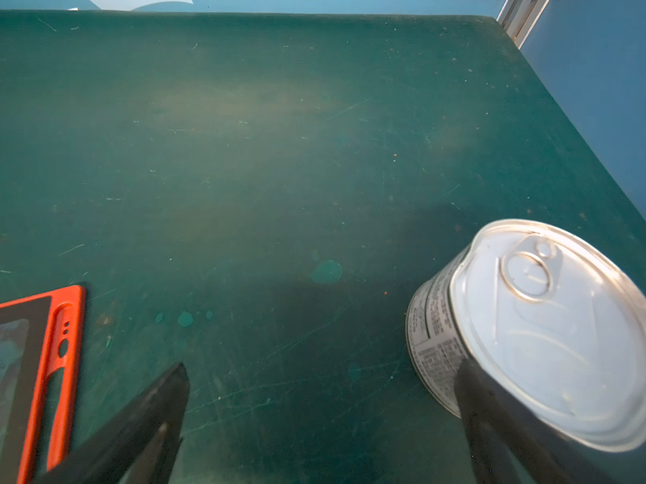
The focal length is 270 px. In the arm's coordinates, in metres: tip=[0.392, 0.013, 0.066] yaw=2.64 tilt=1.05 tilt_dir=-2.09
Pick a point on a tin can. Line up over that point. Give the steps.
Tin can: at (548, 330)
Going straight down, the gripper lands at: (312, 394)
Gap right in the image ~ 0.088 m
Gap up in the image ~ 0.016 m
Image right, in the arm's axes = (cos(yaw), sin(yaw)) = (cos(2.64), sin(2.64)) = (-0.877, 0.481)
Image up, in the arm's axes = (-sin(yaw), cos(yaw)) = (-0.481, -0.877)
Move = gap right * image right + gap up * image up = 0.088 * (-0.877, 0.481) + 0.016 * (-0.481, -0.877) = (-0.085, 0.028) m
Target = tip + move = (0.392, 0.013) + (-0.085, 0.028) = (0.307, 0.041) m
Length of the move = sqrt((-0.085)**2 + 0.028**2) = 0.089 m
Lined up before moving (within 0.02 m)? 0.089 >= 0.02, so no
